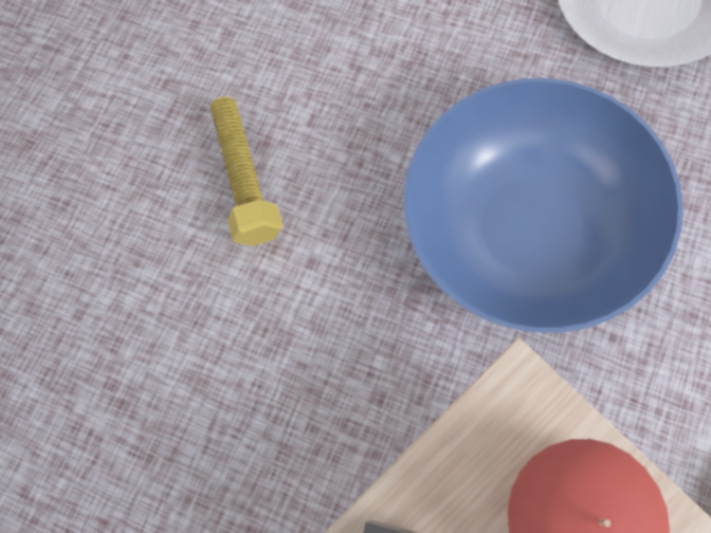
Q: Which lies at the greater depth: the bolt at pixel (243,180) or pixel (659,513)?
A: The bolt at pixel (243,180).
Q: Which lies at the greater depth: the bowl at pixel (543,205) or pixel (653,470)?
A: The bowl at pixel (543,205).
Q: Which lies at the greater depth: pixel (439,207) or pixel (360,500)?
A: Pixel (439,207).
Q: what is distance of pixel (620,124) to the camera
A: Roughly 44.1 cm.
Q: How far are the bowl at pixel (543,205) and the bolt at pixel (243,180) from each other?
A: Roughly 20.7 cm.
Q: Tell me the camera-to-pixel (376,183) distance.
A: Roughly 49.4 cm.
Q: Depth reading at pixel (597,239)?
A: Roughly 45.5 cm.
